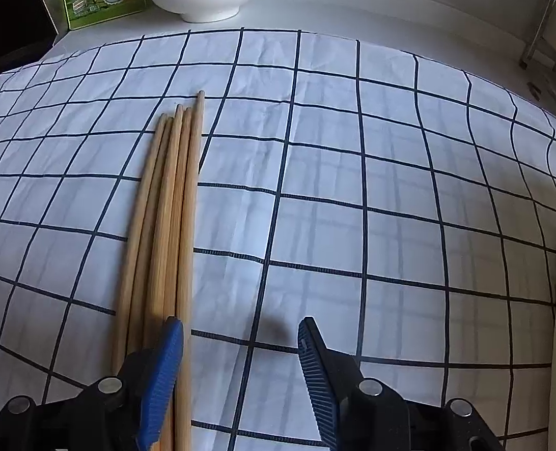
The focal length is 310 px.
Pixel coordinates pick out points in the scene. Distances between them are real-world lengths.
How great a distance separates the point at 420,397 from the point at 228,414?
87mm

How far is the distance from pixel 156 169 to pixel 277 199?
0.071m

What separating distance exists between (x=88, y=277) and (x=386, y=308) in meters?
0.149

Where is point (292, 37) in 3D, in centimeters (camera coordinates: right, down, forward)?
(1.6, -15.3, 22.3)

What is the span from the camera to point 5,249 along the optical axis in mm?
143

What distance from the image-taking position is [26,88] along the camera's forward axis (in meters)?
0.234

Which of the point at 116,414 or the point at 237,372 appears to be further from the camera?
the point at 237,372

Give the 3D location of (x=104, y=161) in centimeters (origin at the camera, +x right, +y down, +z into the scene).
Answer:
(-11.0, -4.3, 17.7)

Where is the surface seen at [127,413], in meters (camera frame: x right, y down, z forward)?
(-0.037, 0.047, 0.062)

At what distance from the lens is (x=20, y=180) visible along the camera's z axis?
0.565 ft

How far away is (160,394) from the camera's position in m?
0.078

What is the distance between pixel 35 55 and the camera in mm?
293

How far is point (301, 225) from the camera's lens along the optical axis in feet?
0.520

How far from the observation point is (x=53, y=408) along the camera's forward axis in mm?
59

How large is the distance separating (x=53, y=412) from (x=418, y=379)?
0.472ft

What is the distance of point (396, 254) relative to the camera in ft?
0.501

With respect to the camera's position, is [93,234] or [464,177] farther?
[464,177]

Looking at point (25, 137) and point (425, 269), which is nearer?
point (425, 269)

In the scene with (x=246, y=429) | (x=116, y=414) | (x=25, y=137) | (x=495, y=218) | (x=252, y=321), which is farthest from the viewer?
(x=25, y=137)

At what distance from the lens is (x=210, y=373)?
120mm

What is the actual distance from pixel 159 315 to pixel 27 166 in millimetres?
172

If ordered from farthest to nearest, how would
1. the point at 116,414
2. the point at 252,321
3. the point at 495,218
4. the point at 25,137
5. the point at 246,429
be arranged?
the point at 25,137
the point at 495,218
the point at 252,321
the point at 246,429
the point at 116,414

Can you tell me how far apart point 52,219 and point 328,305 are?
0.543ft
